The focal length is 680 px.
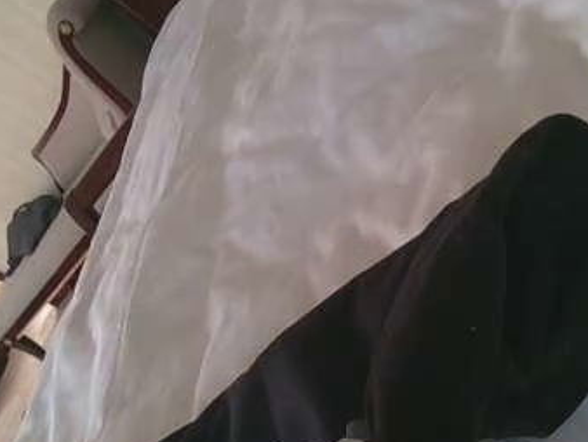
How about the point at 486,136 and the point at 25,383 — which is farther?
the point at 25,383

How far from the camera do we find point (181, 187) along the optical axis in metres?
0.68

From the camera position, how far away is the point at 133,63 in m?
3.22

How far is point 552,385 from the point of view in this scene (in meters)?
0.20

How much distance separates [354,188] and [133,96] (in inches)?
108.60

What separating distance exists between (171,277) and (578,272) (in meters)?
0.41

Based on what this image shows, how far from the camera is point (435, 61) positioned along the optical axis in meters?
0.43

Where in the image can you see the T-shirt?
(503, 289)

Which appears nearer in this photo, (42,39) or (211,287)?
(211,287)

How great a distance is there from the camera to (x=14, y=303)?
12.178ft

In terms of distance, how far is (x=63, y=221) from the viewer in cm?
347.3

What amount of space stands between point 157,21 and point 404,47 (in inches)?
111.68

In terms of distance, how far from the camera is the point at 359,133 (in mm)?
460

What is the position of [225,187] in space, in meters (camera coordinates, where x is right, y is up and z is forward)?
(-0.056, 0.027, 0.589)

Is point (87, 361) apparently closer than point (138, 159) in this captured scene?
Yes

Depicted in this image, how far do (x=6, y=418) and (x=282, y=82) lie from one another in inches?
156.68

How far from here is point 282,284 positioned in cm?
42.8

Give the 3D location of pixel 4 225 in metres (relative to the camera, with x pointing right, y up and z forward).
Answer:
(-1.715, -0.037, 4.301)
